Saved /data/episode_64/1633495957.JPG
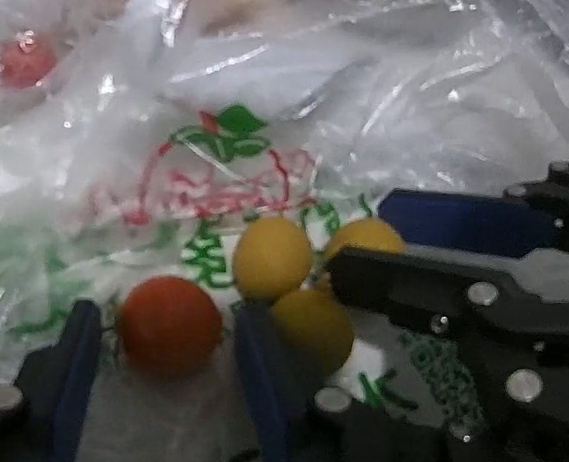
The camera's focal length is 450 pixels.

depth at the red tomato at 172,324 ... 109 millimeters
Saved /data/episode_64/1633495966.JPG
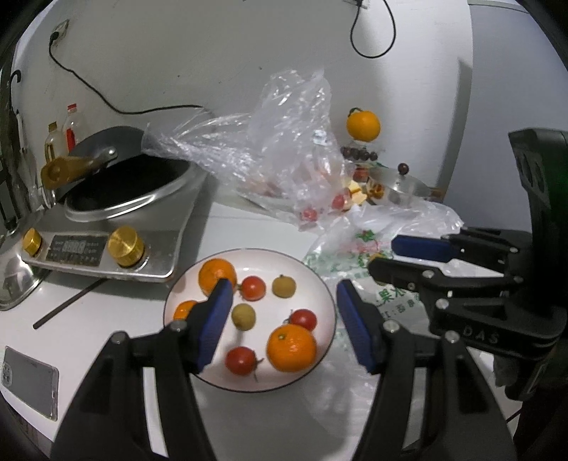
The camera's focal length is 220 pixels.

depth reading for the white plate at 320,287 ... 236 millimeters
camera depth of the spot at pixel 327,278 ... 270 millimeters
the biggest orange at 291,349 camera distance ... 159 millimeters
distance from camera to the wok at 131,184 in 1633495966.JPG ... 271 millimeters
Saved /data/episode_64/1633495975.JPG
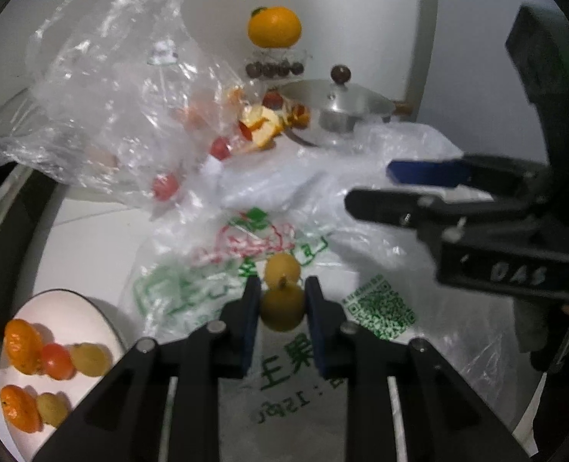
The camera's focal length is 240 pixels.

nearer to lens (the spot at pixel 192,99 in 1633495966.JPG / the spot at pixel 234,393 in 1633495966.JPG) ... The spot at pixel 234,393 in 1633495966.JPG
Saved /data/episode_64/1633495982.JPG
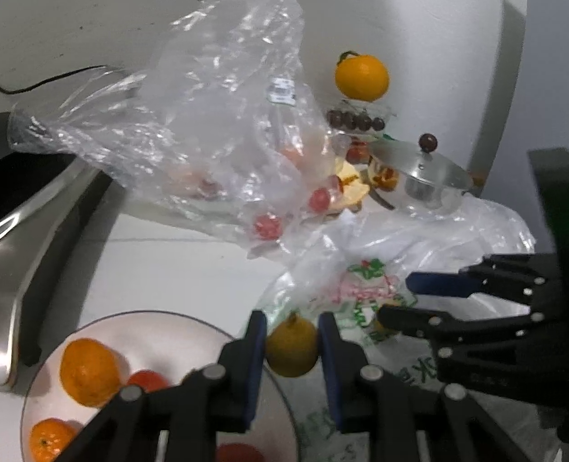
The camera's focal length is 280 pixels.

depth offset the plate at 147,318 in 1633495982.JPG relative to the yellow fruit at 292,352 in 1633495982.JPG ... 63 millimeters
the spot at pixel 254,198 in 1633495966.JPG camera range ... 394 millimeters
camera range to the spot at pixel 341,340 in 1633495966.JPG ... 206 millimeters
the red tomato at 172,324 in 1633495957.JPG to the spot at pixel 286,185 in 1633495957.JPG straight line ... 62 millimeters
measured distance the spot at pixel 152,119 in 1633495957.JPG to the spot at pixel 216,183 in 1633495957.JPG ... 30 millimeters
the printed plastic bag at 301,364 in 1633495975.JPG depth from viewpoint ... 129 millimeters
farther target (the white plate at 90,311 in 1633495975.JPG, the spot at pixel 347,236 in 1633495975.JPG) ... The spot at pixel 347,236 in 1633495975.JPG
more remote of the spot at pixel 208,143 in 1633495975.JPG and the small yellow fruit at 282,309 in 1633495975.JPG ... The spot at pixel 208,143 in 1633495975.JPG
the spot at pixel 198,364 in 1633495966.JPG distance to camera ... 64 millimeters
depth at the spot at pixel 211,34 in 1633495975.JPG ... 339 millimeters
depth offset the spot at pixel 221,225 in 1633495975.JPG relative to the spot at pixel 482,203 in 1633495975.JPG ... 90 millimeters
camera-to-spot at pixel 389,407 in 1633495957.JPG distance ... 131 millimeters
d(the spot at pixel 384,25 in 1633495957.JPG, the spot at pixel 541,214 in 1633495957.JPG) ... 79 millimeters
